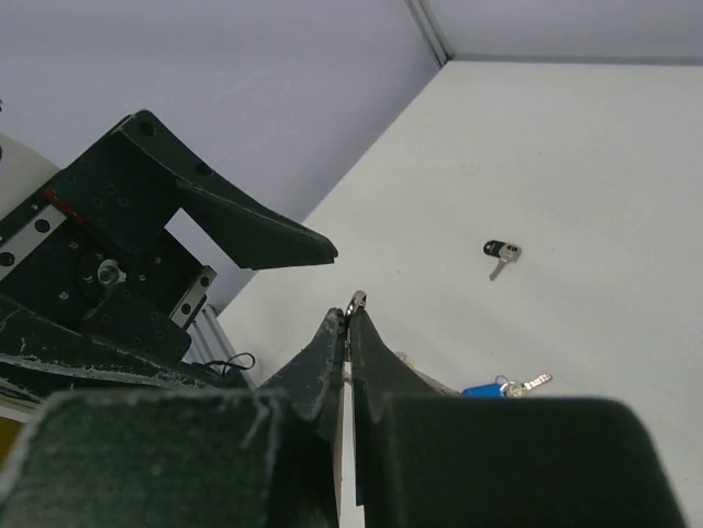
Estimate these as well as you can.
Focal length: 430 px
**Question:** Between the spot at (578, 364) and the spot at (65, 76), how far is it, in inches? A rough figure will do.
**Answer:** 30 in

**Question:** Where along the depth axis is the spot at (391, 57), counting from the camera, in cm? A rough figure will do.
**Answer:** 87 cm

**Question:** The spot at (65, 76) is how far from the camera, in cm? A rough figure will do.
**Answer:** 61 cm

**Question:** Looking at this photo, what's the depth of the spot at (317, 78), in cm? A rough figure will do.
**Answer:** 81 cm

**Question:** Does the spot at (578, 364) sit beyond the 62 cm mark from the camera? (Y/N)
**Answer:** N

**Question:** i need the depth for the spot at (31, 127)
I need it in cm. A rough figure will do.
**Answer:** 61 cm

